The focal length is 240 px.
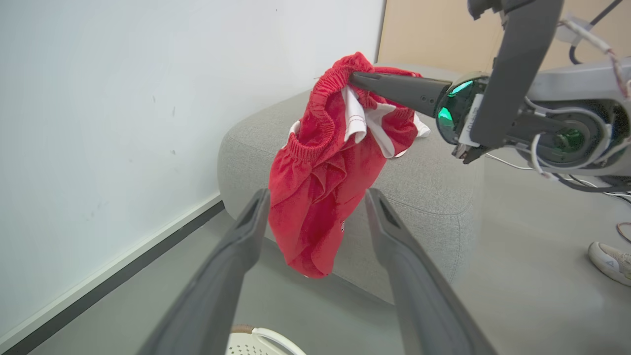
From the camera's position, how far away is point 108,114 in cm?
42.7

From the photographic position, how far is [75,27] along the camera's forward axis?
343 millimetres

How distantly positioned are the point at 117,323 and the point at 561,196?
1491 mm

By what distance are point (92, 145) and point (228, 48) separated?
372 millimetres

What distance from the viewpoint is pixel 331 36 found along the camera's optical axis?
0.965 m

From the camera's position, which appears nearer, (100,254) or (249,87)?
(100,254)

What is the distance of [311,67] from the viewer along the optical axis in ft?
3.075

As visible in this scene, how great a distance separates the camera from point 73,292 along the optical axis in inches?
18.25

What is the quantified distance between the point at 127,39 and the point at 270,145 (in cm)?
31.8

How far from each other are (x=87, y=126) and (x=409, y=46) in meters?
1.240

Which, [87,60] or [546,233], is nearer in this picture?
[87,60]

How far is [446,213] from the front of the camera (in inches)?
14.49

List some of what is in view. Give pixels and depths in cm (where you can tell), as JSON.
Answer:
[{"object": "basket", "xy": [269, 339], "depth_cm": 38.2}, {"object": "pale shoe", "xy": [611, 261]}, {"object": "seat", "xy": [429, 177], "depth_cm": 39.7}]

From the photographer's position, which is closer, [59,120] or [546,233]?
[59,120]

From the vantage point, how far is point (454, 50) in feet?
3.456

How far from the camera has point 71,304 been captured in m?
0.466

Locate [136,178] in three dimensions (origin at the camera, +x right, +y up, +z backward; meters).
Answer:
(-0.391, -0.011, -0.511)

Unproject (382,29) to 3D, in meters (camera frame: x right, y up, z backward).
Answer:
(0.345, 0.743, -1.207)
